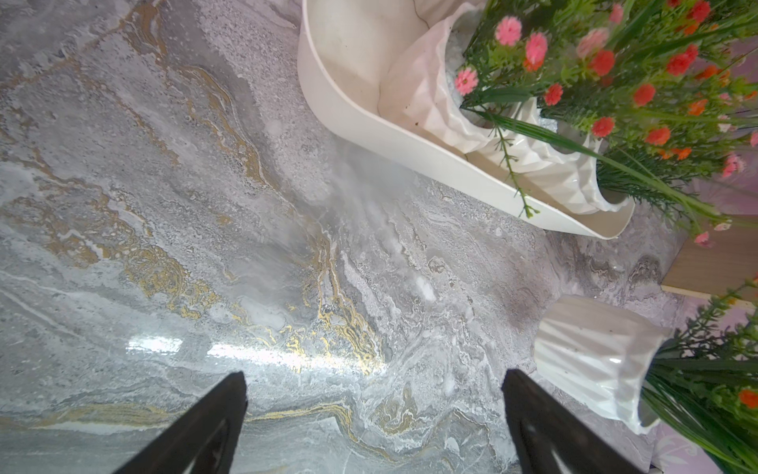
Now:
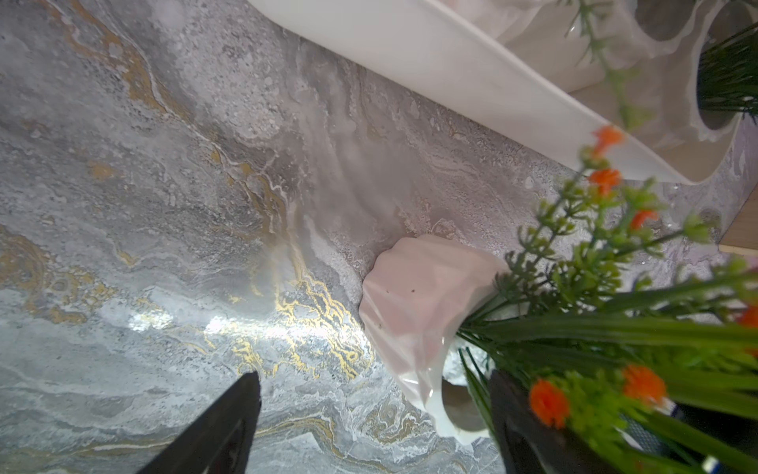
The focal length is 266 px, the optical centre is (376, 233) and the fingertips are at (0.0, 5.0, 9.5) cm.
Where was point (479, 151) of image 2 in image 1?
[461, 208]
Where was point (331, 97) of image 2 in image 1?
[362, 173]
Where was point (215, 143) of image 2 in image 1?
[291, 203]
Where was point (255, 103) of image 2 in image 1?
[317, 178]
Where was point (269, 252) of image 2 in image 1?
[316, 275]
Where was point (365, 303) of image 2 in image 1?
[378, 316]
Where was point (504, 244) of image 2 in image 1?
[480, 277]
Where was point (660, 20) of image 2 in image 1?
[561, 144]
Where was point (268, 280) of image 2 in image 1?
[314, 295]
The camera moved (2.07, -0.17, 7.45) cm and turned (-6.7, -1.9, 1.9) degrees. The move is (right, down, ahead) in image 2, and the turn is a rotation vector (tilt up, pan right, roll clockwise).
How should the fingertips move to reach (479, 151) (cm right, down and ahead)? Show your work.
In image 1: (461, 208)
Lens distortion: small, but non-square pixels can throw off triangulation
Depth by eye ~ 20.4 cm
Right of the camera ~ 7.9 cm
Down from the camera ~ -5.9 cm
From the fingertips = (right, down, depth) - fingertips = (7.9, -5.9, 20.4) - (0.0, 5.0, 9.5) = (7.9, -10.9, 10.9) cm
Between the fingers? no
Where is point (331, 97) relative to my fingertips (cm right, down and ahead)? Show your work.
In image 1: (362, 173)
Lens distortion: small
With the camera's turn undone = (362, 173) rotated by (6.7, 1.9, -1.9) degrees = (368, 140)
Disparity in y = 140 - 97 = 43 px
Pixels from centre = 140 - 233 = -93 px
Depth = (focal length * move down - pixels from centre * move ahead) / disparity = (266 * (-0.17) - (-93) * 7.45) / 43 = (-45.22 - (-692.85)) / 43 = 647.63 / 43 = 15.1 cm
Right of the camera ~ -2.5 cm
Down from the camera ~ -7.2 cm
From the fingertips = (right, down, depth) - fingertips = (-2.5, -7.2, 15.1) - (0.0, 5.0, 9.5) = (-2.5, -12.2, 5.6) cm
Between the fingers? no
